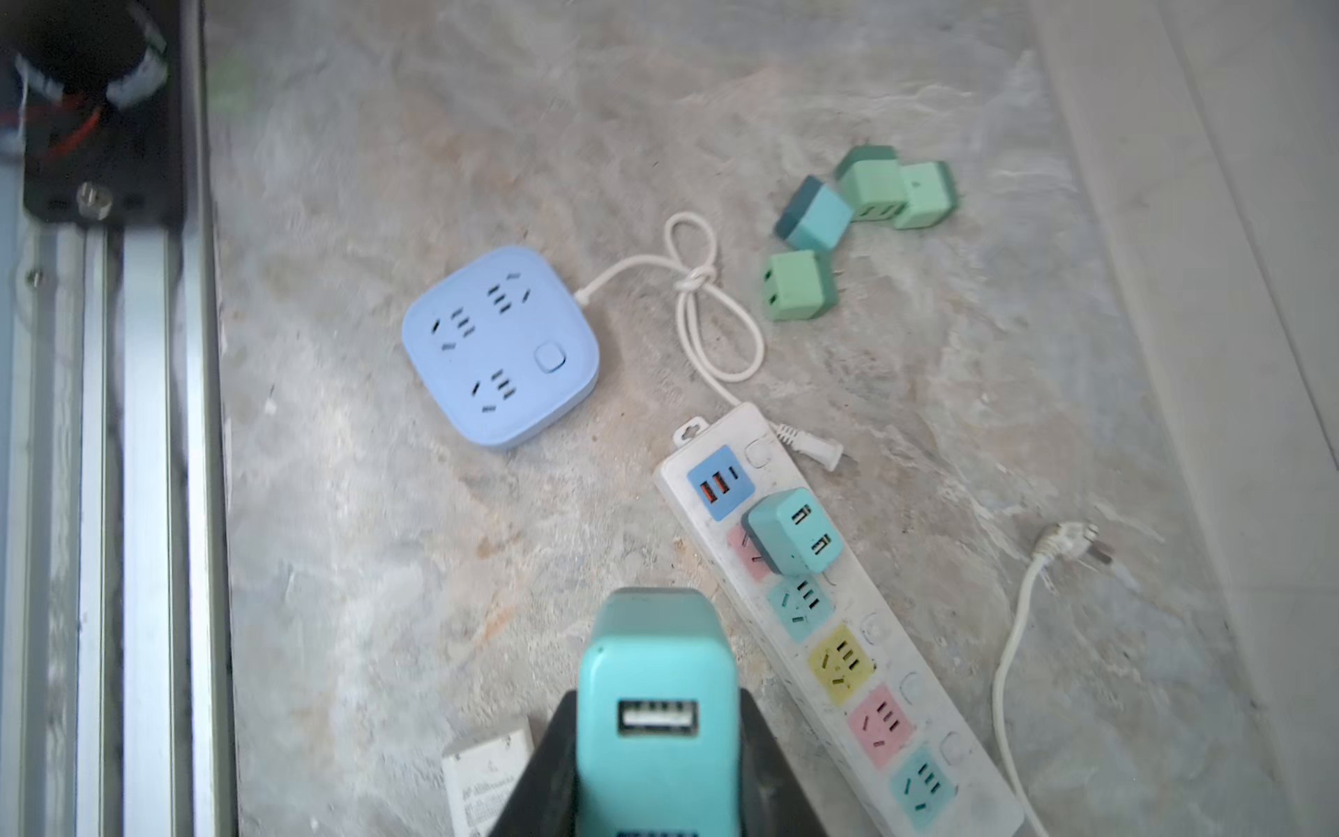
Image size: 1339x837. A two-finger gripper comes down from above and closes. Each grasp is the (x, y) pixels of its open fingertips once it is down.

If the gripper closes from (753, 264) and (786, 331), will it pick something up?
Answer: Yes

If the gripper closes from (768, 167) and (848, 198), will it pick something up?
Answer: No

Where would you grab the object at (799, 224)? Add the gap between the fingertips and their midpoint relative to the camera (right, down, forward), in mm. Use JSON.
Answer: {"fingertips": [[757, 245], [840, 277]], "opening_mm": 73, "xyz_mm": [121, -137, 377]}

